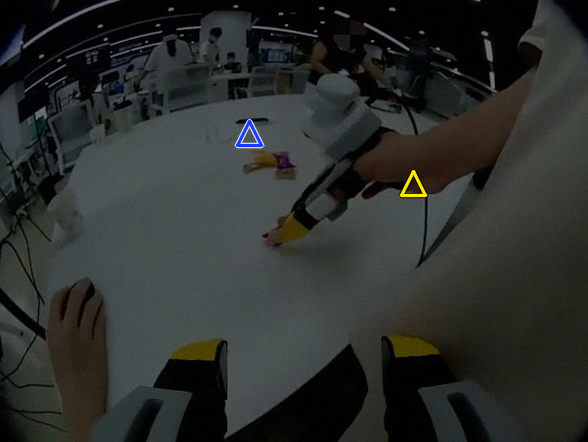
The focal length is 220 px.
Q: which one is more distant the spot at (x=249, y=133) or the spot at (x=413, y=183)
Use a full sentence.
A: Looking at the spot at (x=249, y=133) and the spot at (x=413, y=183), the one further back is the spot at (x=249, y=133).
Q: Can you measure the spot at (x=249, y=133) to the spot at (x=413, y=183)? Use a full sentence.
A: The spot at (x=413, y=183) lies at a distance from the spot at (x=249, y=133) of about 56.6 cm.
